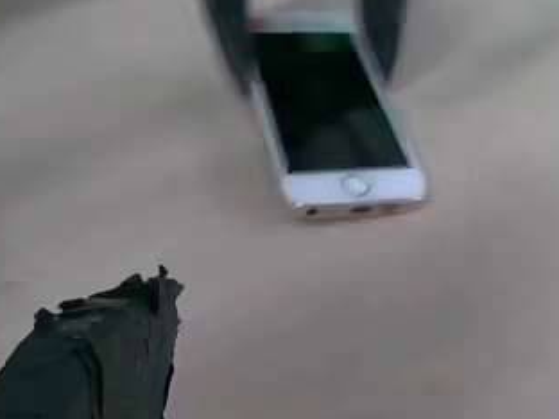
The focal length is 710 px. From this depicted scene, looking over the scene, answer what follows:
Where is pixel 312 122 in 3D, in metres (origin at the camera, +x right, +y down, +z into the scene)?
(0.013, -0.033, 0.276)

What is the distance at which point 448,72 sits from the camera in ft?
1.02

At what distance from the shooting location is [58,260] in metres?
0.25

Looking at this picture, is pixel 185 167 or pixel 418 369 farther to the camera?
pixel 185 167

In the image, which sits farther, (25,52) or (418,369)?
(25,52)

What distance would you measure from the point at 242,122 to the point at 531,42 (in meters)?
0.14

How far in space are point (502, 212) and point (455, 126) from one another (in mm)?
46

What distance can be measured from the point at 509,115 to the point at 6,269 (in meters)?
0.20

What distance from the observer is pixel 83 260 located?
24.9 centimetres

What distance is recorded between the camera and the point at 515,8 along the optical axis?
1.124 ft

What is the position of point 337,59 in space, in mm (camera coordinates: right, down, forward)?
(25, -62, 299)

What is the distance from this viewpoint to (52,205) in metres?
0.26

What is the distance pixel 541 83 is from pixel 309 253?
0.462ft

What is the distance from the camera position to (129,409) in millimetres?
82

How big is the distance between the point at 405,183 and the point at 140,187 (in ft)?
0.32

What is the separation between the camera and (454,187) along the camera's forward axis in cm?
27.0

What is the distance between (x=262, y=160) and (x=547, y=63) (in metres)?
0.14

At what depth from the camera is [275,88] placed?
0.29 m

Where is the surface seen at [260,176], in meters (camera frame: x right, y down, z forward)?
(-0.007, -0.012, 0.273)

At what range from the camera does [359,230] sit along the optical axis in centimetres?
25.8
